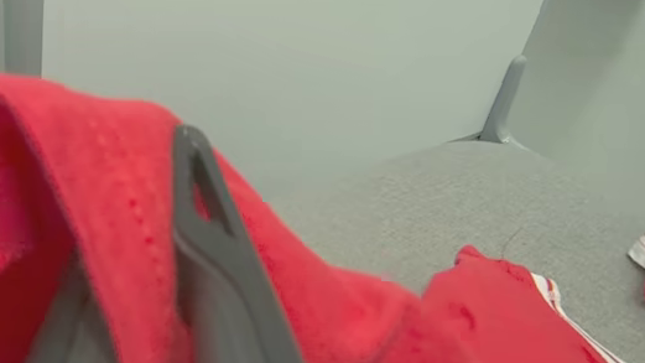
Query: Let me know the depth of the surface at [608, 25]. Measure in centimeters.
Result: 259
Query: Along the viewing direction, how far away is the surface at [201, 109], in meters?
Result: 0.71
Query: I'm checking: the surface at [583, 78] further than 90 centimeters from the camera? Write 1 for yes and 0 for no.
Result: 1
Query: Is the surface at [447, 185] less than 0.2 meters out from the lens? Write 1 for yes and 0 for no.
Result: 0
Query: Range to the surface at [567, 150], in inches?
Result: 68
